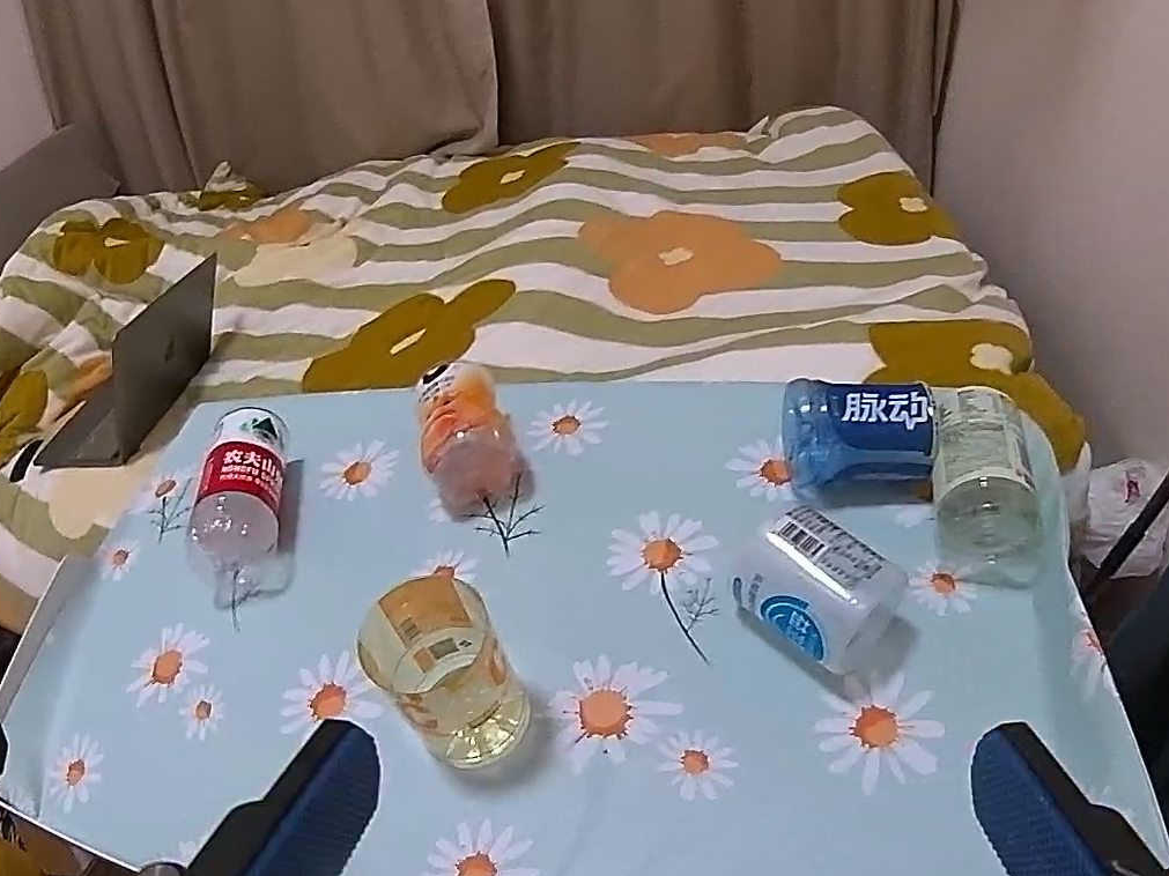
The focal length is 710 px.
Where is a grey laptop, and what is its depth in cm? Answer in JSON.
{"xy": [162, 348], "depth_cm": 80.6}
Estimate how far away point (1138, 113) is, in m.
0.662
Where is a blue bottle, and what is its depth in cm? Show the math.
Position in the image: (843, 432)
Opposite edges: (859, 384), (859, 484)
Apparent size = 484 − 384 = 100 px
Actual size ≈ 5.9 cm
Distance from the camera = focal length × actual size / apparent size = 710 × 5.9 / 100 = 41.9 cm
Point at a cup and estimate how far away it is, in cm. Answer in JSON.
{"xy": [433, 651], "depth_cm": 28.5}
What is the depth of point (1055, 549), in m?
0.354
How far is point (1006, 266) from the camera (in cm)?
113.3
